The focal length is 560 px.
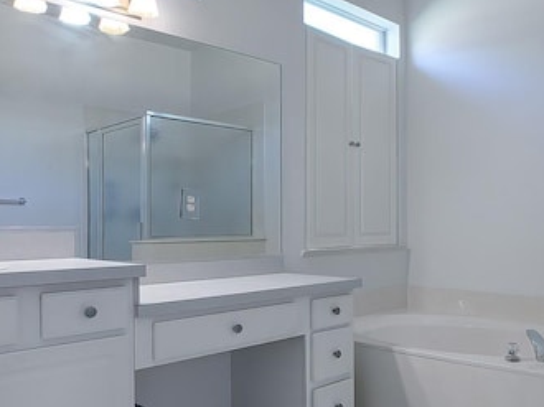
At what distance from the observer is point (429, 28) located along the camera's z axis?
333 cm

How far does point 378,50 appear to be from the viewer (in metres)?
3.52

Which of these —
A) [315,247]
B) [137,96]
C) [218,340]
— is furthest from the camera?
[315,247]

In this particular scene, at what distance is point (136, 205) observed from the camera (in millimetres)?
2330

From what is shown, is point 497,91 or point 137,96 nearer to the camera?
point 137,96

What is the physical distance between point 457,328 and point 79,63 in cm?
214

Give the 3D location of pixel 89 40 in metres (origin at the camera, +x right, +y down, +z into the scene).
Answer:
(-0.65, -0.59, 2.27)

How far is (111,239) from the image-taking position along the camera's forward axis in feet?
7.34

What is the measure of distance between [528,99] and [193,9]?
5.57 feet

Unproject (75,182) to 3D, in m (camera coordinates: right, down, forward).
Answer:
(-0.69, -0.07, 2.17)

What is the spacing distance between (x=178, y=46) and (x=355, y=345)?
1522mm

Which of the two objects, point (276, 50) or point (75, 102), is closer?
point (75, 102)

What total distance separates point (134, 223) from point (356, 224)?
4.21 ft

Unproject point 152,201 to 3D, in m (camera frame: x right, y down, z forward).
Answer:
(-0.46, 0.00, 2.38)

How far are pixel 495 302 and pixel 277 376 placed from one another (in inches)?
51.6

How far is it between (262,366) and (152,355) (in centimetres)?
75

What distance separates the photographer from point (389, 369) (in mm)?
2423

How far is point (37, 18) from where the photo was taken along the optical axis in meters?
2.16

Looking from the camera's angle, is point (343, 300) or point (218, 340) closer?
point (218, 340)

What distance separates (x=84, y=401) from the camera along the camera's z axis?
1667 millimetres

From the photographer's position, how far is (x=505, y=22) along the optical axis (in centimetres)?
294

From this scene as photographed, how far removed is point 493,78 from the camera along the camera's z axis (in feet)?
9.78

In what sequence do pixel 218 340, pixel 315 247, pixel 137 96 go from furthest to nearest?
1. pixel 315 247
2. pixel 137 96
3. pixel 218 340
